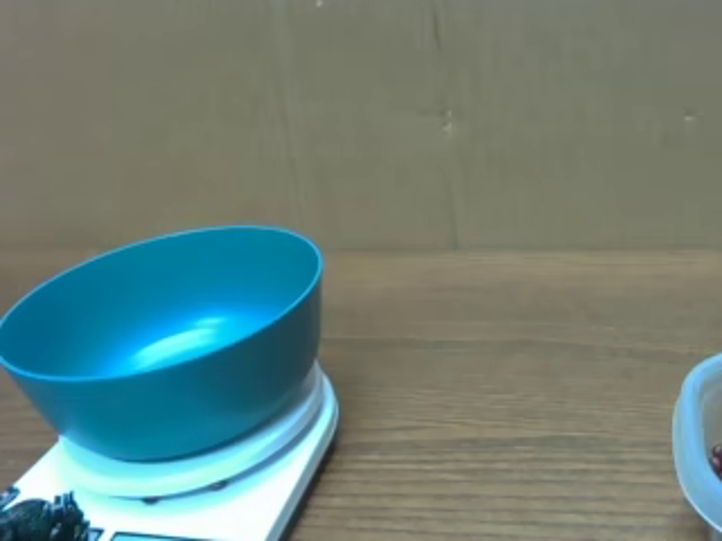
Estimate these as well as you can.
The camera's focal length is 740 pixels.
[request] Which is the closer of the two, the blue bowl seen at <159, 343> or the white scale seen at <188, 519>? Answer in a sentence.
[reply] Of the blue bowl seen at <159, 343> and the white scale seen at <188, 519>, the camera is closer to the white scale.
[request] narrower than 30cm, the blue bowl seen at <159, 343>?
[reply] yes
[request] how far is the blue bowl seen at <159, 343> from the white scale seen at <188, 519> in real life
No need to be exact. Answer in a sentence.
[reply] The real-world distance between the white scale seen at <188, 519> and the blue bowl seen at <159, 343> is approximately 14cm.
